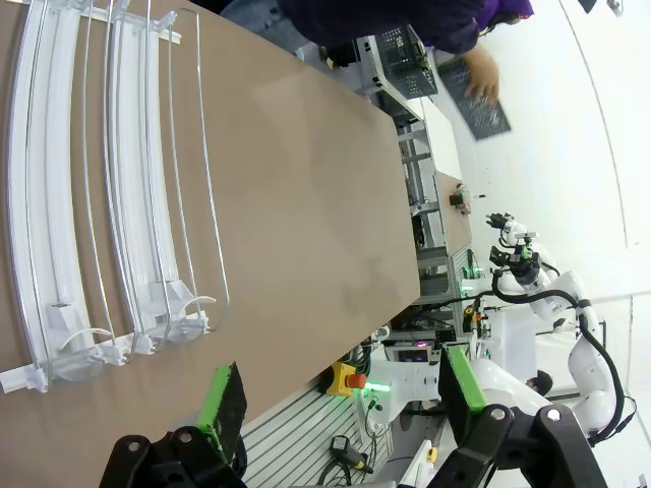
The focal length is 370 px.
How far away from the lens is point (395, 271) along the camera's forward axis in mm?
992

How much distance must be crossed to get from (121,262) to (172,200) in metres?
0.10

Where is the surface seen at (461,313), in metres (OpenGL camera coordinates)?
(0.912, -0.363, -2.491)

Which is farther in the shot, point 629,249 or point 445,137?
point 629,249

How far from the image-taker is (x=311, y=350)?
0.60 meters

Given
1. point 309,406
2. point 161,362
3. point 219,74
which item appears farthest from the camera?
point 309,406

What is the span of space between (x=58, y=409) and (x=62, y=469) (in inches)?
2.26

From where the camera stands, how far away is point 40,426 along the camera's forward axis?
0.22m

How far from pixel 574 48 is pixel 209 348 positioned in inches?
201.13

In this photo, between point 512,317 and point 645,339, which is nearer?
point 512,317

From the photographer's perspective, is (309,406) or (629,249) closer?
(309,406)

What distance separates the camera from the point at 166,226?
371 mm

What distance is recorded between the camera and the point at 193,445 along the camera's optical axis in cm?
9.2

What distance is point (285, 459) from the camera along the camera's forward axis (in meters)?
0.71

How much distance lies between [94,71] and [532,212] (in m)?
4.62

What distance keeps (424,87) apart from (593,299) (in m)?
3.93

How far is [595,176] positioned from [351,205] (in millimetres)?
4262

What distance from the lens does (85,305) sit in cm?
28.1

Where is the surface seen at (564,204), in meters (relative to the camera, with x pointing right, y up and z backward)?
(2.791, 0.699, -3.811)

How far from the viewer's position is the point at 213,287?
430 mm

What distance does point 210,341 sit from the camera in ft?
1.36

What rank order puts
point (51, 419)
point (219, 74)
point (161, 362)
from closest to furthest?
1. point (51, 419)
2. point (161, 362)
3. point (219, 74)

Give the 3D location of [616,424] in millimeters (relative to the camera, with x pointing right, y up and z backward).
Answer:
(693, -395, -644)
